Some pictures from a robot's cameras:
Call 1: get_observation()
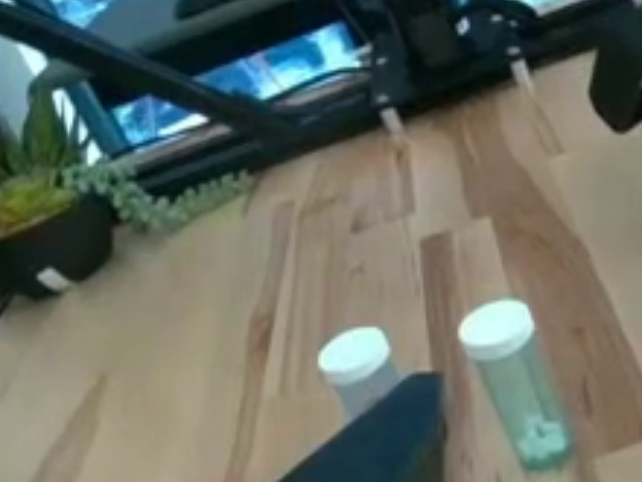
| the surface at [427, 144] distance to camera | 68 cm. |
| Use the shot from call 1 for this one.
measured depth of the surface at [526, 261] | 48 cm. |
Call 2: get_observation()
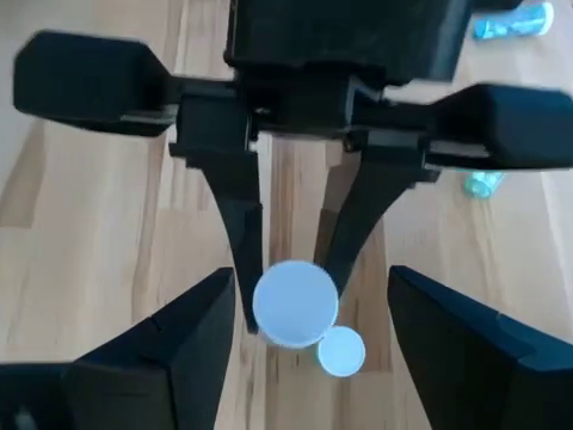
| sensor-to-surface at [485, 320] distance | 7 cm. |
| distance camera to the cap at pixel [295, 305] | 12 cm. |
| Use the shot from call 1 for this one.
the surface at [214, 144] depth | 80 cm. |
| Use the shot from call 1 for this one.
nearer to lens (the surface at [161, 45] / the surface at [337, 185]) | The surface at [337, 185]. |
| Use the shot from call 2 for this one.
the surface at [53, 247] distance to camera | 28 cm. |
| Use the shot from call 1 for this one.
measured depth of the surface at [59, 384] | 58 cm. |
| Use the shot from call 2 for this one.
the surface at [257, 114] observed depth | 14 cm. |
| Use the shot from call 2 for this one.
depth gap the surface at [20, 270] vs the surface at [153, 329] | 21 cm. |
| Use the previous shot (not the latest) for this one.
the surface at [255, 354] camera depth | 51 cm. |
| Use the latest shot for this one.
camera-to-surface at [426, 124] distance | 14 cm. |
